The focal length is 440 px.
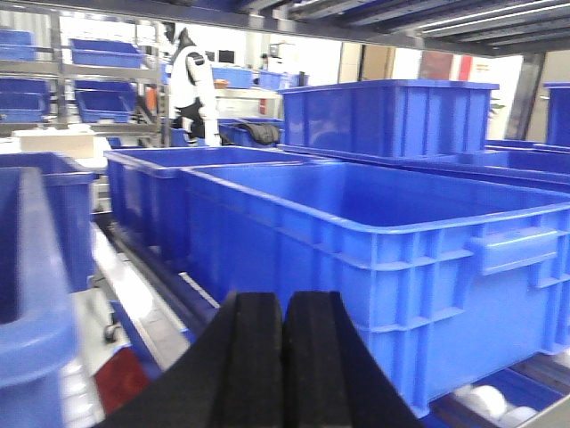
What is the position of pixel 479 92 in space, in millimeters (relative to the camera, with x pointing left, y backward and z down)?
(-434, -943, -216)

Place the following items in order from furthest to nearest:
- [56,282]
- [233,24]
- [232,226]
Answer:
[233,24] → [232,226] → [56,282]

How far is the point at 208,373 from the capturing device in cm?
8.2

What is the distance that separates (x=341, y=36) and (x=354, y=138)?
0.291 metres

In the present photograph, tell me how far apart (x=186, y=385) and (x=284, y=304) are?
1.164ft

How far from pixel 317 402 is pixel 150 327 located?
50.7 cm

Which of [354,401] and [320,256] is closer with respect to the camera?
[354,401]

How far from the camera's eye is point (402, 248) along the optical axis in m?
0.326

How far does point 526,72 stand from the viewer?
4.328 ft

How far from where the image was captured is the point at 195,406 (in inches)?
2.87

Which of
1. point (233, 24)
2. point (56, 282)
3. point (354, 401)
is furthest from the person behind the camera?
point (233, 24)

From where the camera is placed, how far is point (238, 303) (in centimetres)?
10.8

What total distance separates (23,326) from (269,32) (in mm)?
970

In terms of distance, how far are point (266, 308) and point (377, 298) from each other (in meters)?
0.241

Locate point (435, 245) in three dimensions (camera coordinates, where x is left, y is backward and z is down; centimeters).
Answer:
(-12.2, -33.8, 3.9)

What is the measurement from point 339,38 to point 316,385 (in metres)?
1.107

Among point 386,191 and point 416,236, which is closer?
point 416,236

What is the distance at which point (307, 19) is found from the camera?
103.7 centimetres

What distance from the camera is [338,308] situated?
105 millimetres

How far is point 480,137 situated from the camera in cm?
99.0

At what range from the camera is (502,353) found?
1.410ft

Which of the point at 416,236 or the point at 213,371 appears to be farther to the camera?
the point at 416,236

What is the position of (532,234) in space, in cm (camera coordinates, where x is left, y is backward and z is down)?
(-22.1, -38.3, 3.4)
